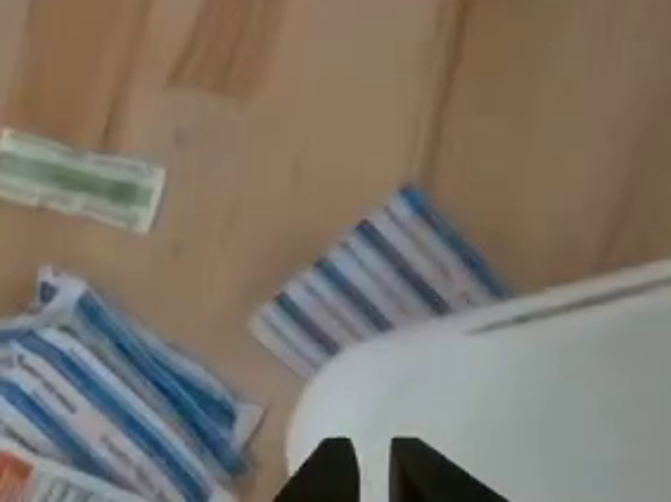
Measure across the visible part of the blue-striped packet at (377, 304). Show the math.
True size ≈ 6.4 cm
Endpoints: (296, 371), (461, 236)
Size in pixels = √((461 - 296)² + (371 - 236)²) = 213 px
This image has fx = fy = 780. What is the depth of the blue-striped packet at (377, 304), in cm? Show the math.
Distance from the camera = focal length × true size / size in pixels = 780 × 6.4 / 213 = 23.4 cm
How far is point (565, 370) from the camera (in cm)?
21.0
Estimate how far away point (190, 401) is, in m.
0.24
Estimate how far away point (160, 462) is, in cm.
23.3
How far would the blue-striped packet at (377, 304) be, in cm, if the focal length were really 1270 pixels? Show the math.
Distance from the camera = focal length × true size / size in pixels = 1270 × 6.4 / 213 = 38.2 cm
